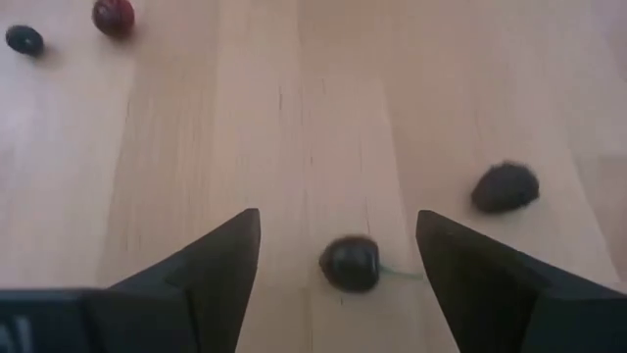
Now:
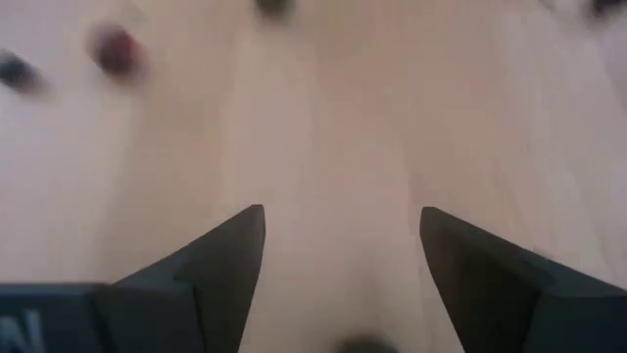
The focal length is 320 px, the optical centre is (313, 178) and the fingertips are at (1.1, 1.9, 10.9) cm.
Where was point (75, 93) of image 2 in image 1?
[78, 57]
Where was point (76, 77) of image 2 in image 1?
[79, 41]
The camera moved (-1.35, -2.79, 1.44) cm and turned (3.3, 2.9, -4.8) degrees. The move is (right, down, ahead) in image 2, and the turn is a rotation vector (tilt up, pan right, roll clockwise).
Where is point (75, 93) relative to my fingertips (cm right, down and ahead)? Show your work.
Same point in image 1: (78, 57)
Lens distortion: small
Corrected for the turn = (78, 57) rotated by (-3.3, -2.9, 4.8) degrees = (68, 53)
Disparity in y = 53 - 93 = -40 px
Pixels from centre = 53 - 178 = -125 px
Depth = (focal length * move down - pixels from centre * move ahead) / disparity = (320 * (-2.79) - (-125) * 1.44) / (-40) = (-892.8 - (-180)) / (-40) = -712.8 / (-40) = 17.8 cm
Right of the camera: about -13.4 cm
Down from the camera: about -4.8 cm
From the fingertips = (right, down, depth) - fingertips = (-13.4, -4.8, 17.8) - (1.1, 1.9, 10.9) = (-14.5, -6.7, 6.9) cm
Between the fingers? no
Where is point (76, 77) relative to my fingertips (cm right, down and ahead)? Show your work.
Same point in image 1: (79, 41)
Lens distortion: small
Corrected for the turn = (79, 41) rotated by (-3.3, -2.9, 4.8) degrees = (71, 38)
Disparity in y = 38 - 77 = -39 px
Pixels from centre = 38 - 178 = -140 px
Depth = (focal length * move down - pixels from centre * move ahead) / disparity = (320 * (-2.79) - (-140) * 1.44) / (-39) = (-892.8 - (-201.6)) / (-39) = -691.2 / (-39) = 17.7 cm
Right of the camera: about -13.3 cm
Down from the camera: about -5.6 cm
From the fingertips = (right, down, depth) - fingertips = (-13.3, -5.6, 17.7) - (1.1, 1.9, 10.9) = (-14.4, -7.5, 6.8) cm
Between the fingers? no
